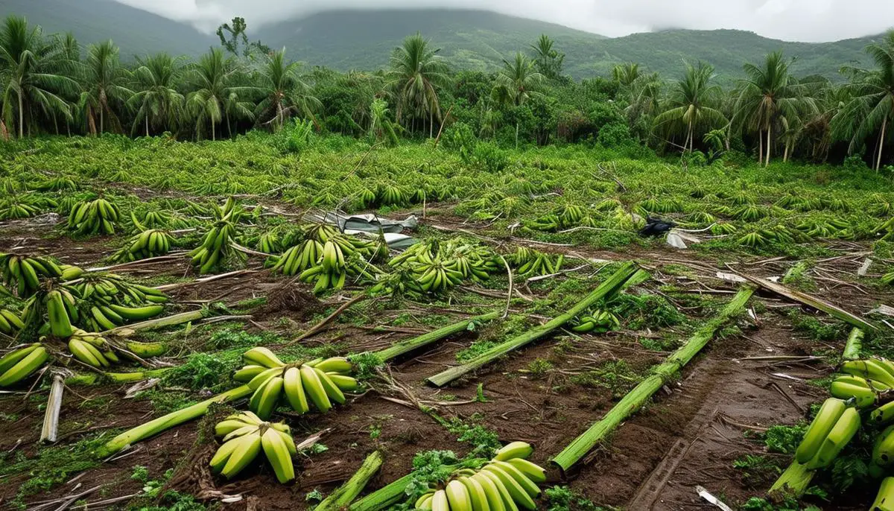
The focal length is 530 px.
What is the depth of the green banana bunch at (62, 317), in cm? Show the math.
Edges: (49, 291), (65, 338)
Physical size ≈ 32.7 cm
Apparent size = √((65 − 49)² + (338 − 291)²) = 50 px
Depth = focal length × physical size / apparent size = 530 × 32.7 / 50 = 346.6 cm
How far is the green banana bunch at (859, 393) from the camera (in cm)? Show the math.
Edges: (830, 383), (880, 398)
Physical size ≈ 24.5 cm
Apparent size = √((880 − 830)² + (398 − 383)²) = 52 px
Depth = focal length × physical size / apparent size = 530 × 24.5 / 52 = 249.7 cm
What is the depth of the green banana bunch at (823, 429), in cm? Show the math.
Edges: (846, 401), (806, 468)
Physical size ≈ 34.9 cm
Apparent size = √((846 − 806)² + (468 − 401)²) = 78 px
Depth = focal length × physical size / apparent size = 530 × 34.9 / 78 = 237.1 cm
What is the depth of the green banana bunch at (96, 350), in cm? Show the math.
Edges: (67, 344), (118, 358)
Physical size ≈ 36.3 cm
Apparent size = √((118 − 67)² + (358 − 344)²) = 53 px
Depth = focal length × physical size / apparent size = 530 × 36.3 / 53 = 363.0 cm
